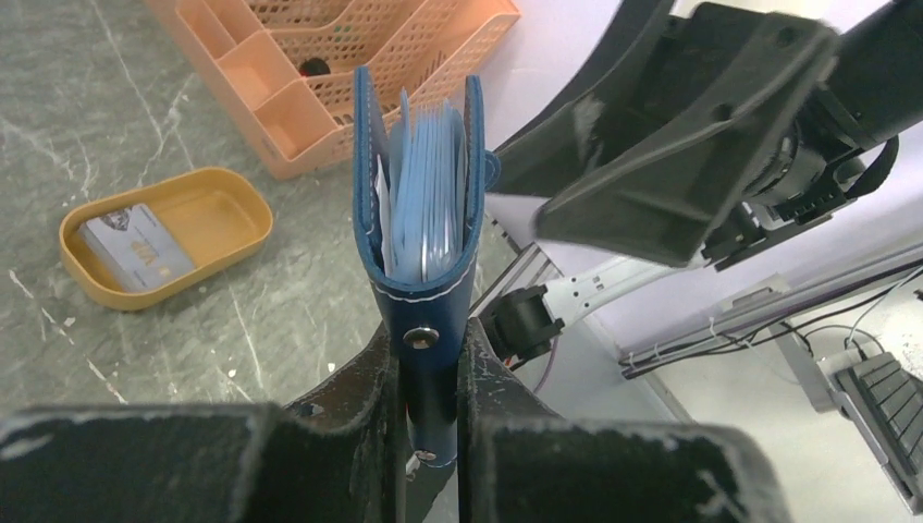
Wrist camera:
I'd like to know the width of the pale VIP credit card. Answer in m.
0.086

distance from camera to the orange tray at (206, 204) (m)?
0.531

